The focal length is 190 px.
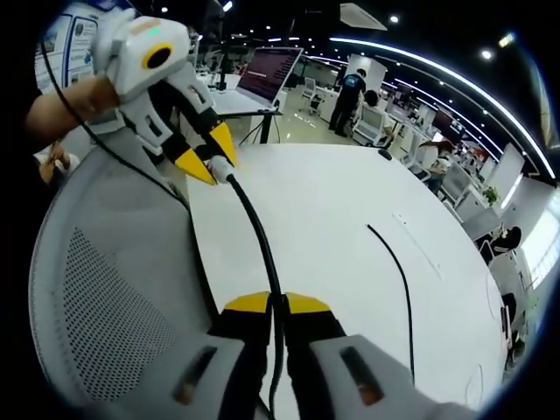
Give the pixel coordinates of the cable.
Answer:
(261, 232)

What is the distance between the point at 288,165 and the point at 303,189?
12.1 cm

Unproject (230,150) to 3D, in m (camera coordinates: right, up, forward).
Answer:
(-0.050, 0.062, 0.176)

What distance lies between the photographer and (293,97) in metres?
4.621

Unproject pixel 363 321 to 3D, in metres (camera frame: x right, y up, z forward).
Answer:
(0.156, -0.204, 0.274)

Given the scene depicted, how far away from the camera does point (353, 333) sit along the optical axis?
25.4cm

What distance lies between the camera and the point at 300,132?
304.2cm

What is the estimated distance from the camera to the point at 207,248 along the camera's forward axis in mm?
322

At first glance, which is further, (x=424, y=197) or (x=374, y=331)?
(x=424, y=197)

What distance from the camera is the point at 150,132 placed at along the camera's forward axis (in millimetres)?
125

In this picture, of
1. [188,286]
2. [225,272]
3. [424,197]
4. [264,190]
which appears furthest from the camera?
[424,197]

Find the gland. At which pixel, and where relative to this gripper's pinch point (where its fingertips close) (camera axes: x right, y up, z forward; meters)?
[225,174], offset (-0.053, 0.096, 0.035)

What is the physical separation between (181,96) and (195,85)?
1.8 cm

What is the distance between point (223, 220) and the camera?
376 millimetres

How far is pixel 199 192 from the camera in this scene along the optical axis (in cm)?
41.7

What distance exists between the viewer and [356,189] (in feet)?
1.913

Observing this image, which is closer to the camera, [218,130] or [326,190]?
[218,130]

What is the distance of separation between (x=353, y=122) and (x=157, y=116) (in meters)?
3.991

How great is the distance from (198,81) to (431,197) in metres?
1.119
